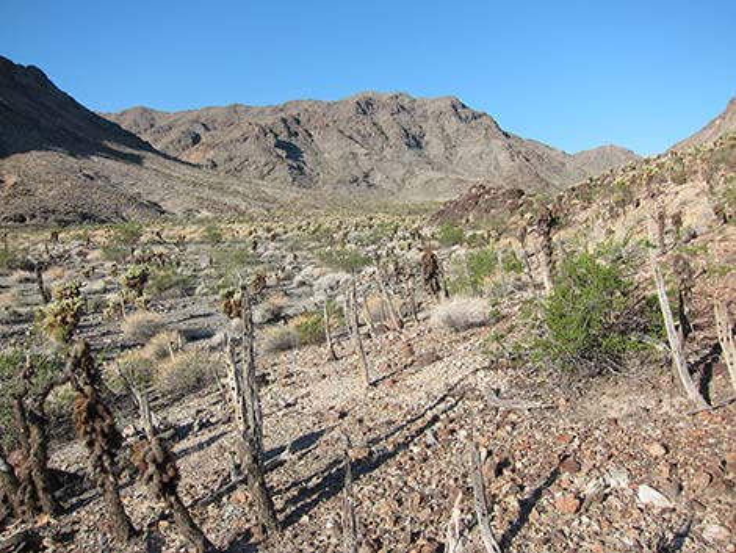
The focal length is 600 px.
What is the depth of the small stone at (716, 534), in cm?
487.1
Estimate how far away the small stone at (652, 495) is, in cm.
539.5
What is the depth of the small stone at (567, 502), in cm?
551.6
